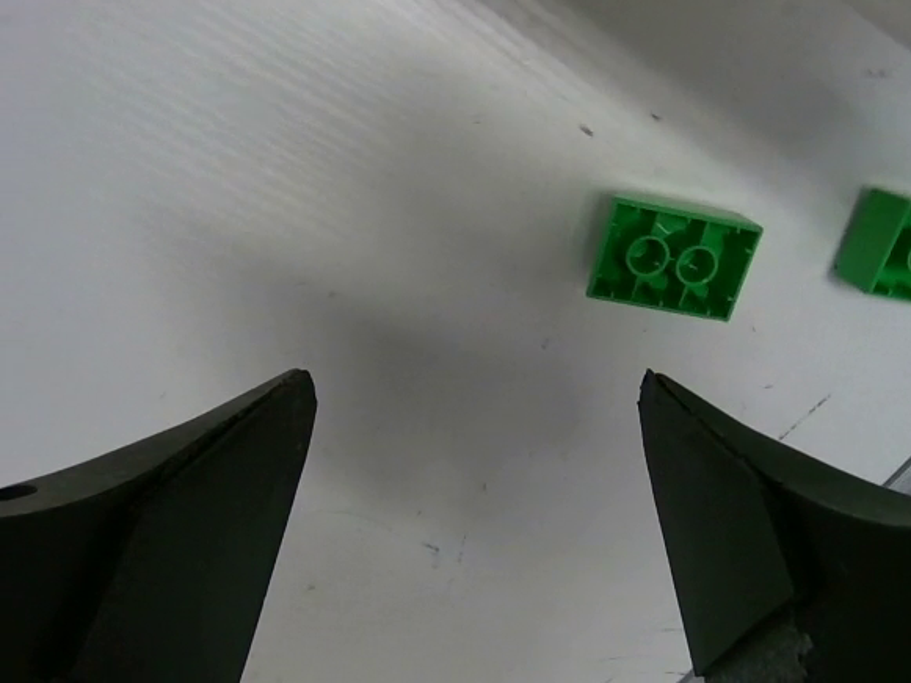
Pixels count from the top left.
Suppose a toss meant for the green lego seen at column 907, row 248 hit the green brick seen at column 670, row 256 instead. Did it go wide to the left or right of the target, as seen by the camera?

left

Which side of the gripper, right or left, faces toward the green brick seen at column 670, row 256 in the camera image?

right

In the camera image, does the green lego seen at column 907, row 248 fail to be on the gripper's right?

no

